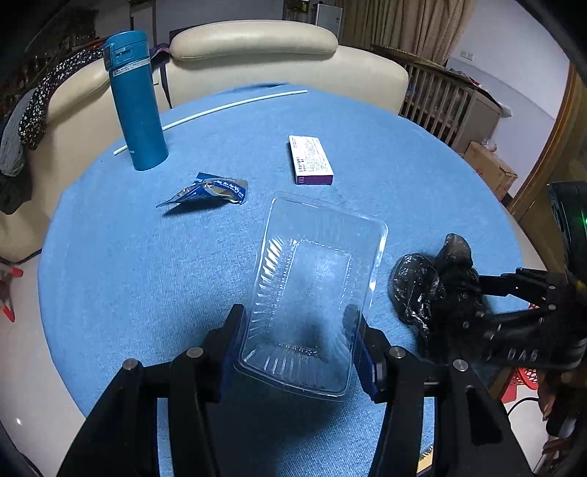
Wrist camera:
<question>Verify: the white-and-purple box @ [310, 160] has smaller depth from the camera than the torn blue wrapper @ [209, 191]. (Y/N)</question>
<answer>N</answer>
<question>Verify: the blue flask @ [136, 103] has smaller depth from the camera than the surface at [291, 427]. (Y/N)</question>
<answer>N</answer>
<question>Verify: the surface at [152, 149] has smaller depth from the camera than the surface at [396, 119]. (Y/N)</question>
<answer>Y</answer>
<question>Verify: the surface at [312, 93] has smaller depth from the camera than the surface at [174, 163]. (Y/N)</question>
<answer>N</answer>
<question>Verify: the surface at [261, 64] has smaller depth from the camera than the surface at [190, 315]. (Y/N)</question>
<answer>N</answer>
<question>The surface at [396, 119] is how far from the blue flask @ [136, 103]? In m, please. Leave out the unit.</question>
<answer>0.619</answer>
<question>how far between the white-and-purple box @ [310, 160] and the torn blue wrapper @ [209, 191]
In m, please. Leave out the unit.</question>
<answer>0.140</answer>
